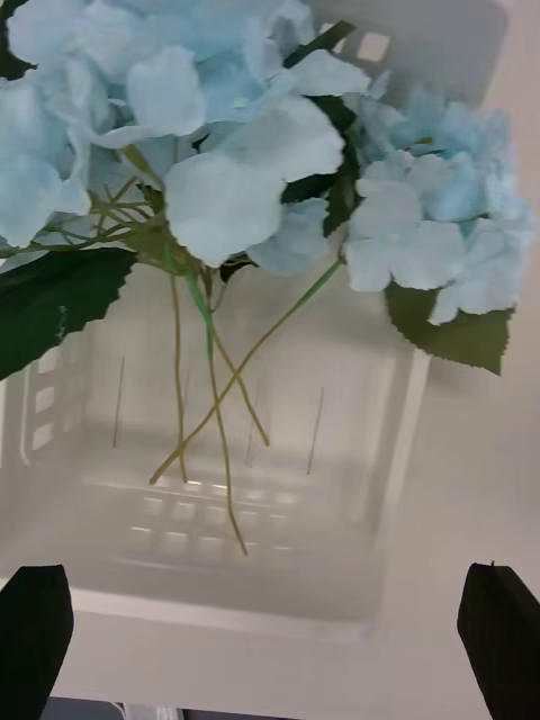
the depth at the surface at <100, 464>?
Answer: 13.9 in
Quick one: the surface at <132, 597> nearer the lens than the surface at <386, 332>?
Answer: yep
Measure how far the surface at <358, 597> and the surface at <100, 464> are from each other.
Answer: 8.6 in
